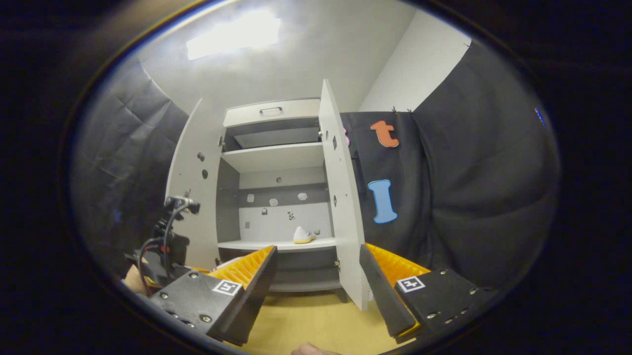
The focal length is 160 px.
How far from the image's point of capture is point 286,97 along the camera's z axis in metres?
2.011

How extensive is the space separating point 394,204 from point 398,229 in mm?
185

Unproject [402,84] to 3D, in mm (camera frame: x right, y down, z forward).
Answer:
(938, -1205, 1235)

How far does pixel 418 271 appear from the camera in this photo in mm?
77

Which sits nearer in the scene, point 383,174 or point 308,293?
point 308,293

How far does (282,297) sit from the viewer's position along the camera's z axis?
1.793ft

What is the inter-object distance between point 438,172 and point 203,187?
4.398ft

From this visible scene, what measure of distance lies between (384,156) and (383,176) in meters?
0.173

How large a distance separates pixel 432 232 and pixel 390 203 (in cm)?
46.1

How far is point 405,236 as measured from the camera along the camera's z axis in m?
0.875

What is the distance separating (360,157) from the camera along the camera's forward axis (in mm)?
1059

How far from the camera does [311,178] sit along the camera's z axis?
91.2cm

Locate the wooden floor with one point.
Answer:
[306, 320]

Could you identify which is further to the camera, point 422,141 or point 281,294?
point 422,141

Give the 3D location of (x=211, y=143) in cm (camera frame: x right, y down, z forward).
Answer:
(-42.6, -17.5, 52.3)

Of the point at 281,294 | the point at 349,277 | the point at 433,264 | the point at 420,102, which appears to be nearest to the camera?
the point at 349,277

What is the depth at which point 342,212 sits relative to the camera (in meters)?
0.403

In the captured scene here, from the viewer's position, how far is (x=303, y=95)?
2.028 m
